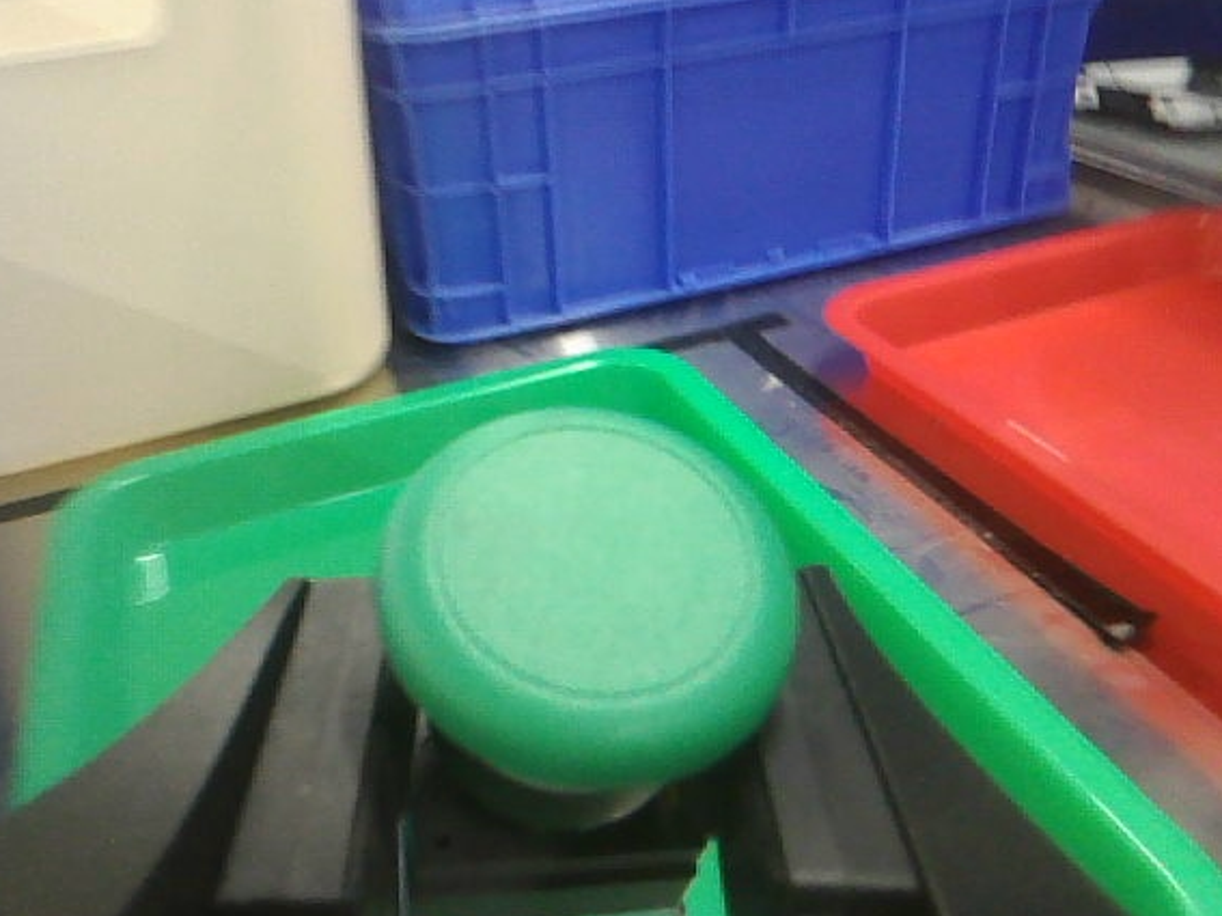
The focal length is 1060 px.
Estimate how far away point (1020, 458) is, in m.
0.389
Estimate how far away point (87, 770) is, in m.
0.078
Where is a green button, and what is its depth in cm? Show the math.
Position in the image: (587, 585)
Edges: (380, 600), (794, 600)
Span in the image = 794 - 380 = 414 px
Physical span ≈ 3.6 cm
Distance = focal length · physical span / span in the image = 1060 · 3.6 / 414 = 9.2 cm
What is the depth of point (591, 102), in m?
0.528
